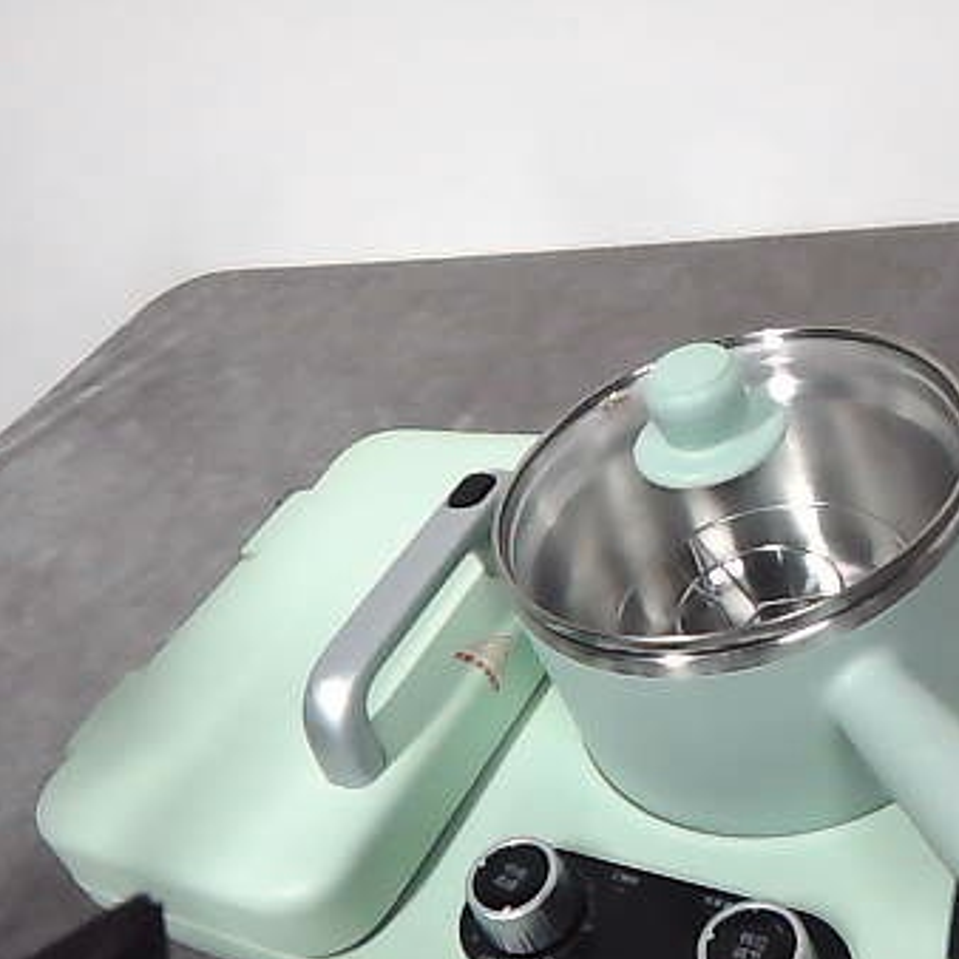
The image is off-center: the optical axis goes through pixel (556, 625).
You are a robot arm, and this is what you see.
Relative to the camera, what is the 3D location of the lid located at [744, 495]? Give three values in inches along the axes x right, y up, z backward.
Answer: (2.4, 1.7, -16.2)
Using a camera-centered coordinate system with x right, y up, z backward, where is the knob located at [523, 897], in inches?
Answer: (-0.4, -3.4, -16.1)
